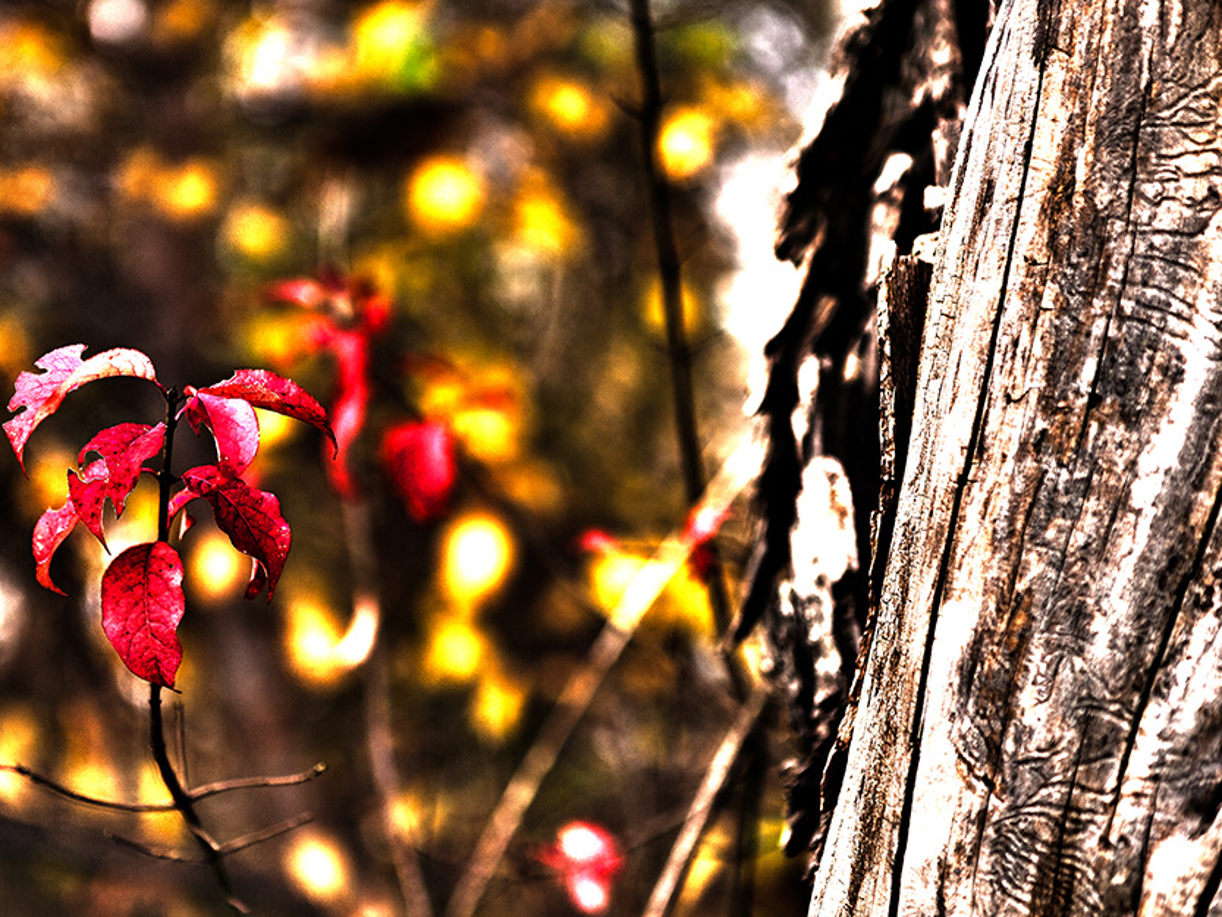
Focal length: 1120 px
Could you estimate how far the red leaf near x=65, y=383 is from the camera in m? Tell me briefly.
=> Estimated at 0.356 m.
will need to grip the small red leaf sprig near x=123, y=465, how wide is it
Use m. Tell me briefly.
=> 0.112 m
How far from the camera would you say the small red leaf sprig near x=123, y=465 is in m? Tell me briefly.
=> 0.378 m or so.
